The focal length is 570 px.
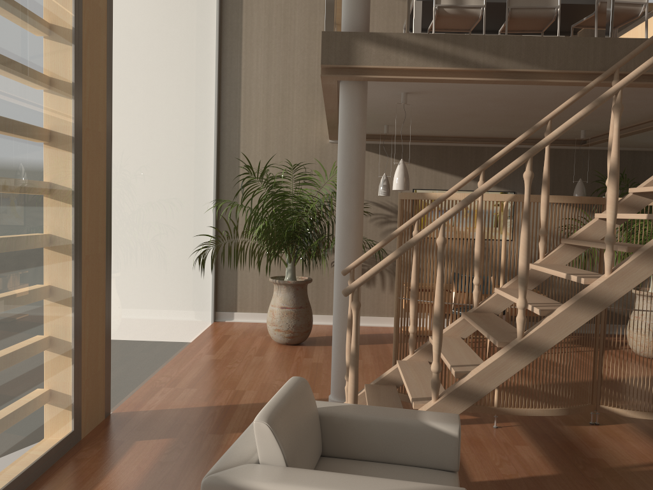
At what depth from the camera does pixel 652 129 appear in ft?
18.7

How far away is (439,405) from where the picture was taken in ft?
9.40

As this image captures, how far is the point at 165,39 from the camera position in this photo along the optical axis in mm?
5078

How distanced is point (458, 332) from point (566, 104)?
5.42 feet

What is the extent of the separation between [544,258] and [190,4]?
438 cm

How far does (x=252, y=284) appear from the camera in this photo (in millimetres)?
7439

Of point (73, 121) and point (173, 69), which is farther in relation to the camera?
point (173, 69)

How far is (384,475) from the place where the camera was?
2.35 m

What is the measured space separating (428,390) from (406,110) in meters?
3.12

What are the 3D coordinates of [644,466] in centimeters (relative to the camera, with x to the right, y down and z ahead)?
(193, 134, 343)

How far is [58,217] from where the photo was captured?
126 inches

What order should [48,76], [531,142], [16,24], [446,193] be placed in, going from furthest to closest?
[531,142] → [446,193] → [48,76] → [16,24]

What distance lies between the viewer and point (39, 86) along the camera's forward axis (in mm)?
2967

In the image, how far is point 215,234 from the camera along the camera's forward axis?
24.0 feet

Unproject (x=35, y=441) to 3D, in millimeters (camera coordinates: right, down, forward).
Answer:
(-1561, 1052, 3033)

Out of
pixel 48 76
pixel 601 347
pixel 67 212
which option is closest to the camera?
pixel 48 76

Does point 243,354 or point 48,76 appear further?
point 243,354

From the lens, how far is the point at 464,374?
2.92 meters

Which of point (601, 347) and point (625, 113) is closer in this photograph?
point (601, 347)

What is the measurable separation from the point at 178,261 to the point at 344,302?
2.32 m

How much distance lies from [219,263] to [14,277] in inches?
183

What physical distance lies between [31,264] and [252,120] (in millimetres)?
4725

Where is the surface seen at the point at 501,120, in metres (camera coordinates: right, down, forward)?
(1.82, -1.29, 5.89)
